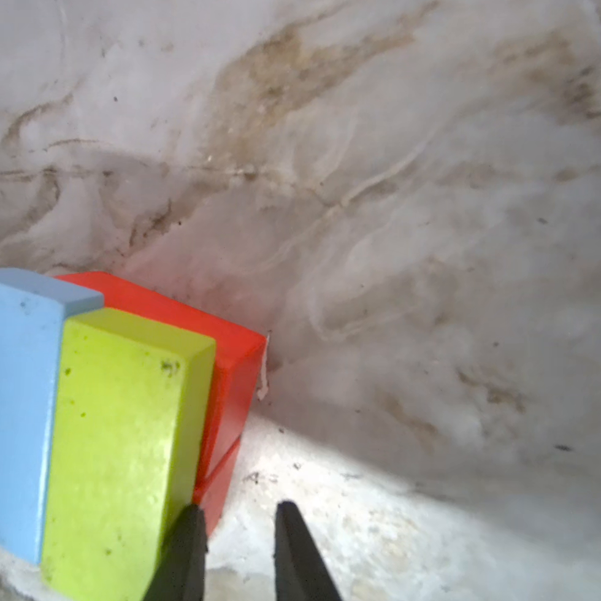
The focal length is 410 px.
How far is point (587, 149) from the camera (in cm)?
8.9
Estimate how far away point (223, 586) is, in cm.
13.3
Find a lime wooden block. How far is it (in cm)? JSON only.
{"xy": [137, 365], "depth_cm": 8.0}
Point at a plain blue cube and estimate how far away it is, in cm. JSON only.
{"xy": [18, 304], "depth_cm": 8.9}
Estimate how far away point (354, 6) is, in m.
0.101
